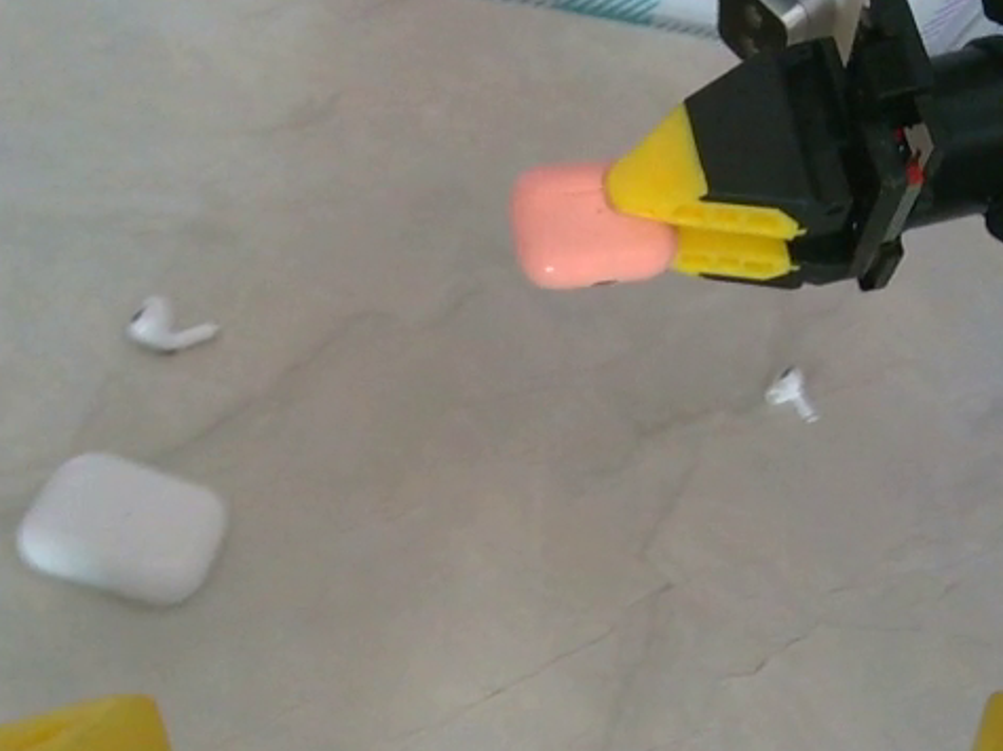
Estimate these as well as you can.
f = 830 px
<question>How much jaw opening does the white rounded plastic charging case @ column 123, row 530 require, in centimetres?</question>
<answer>5.9 cm</answer>
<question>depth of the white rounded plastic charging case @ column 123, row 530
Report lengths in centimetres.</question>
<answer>27.6 cm</answer>
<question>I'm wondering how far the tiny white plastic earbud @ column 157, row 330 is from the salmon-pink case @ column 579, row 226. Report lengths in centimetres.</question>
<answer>17.6 cm</answer>
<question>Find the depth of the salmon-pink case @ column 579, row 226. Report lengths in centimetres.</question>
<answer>28.8 cm</answer>
